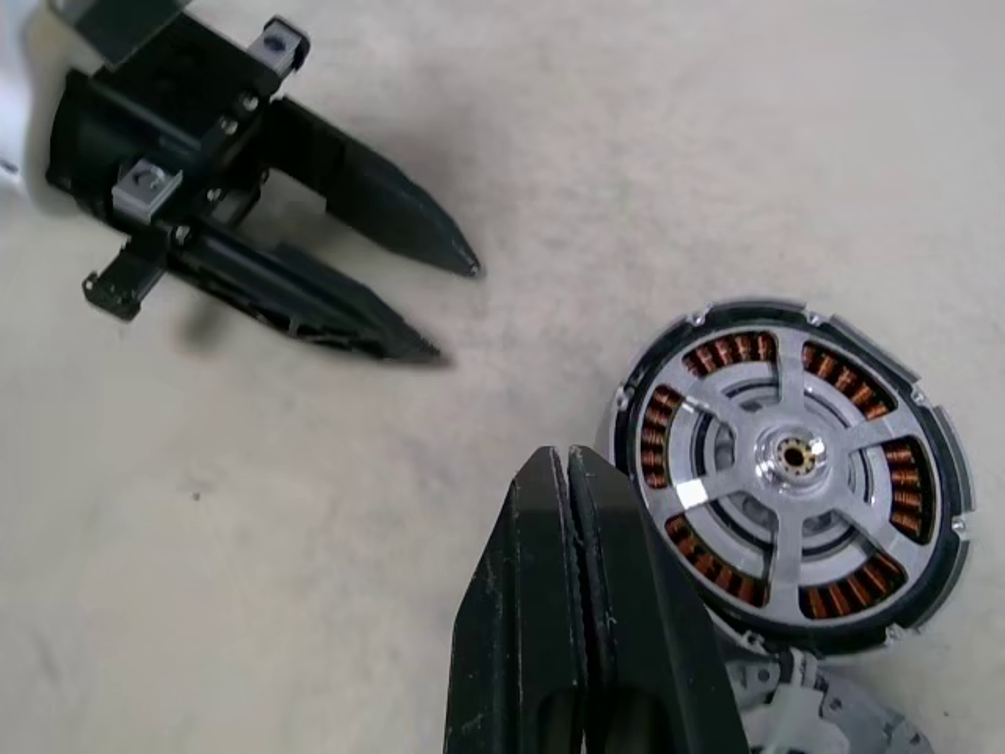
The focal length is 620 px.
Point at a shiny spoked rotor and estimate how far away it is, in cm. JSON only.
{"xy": [793, 464], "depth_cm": 14.8}
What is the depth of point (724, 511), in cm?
14.5
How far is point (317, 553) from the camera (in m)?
0.16
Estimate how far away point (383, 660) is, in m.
0.15
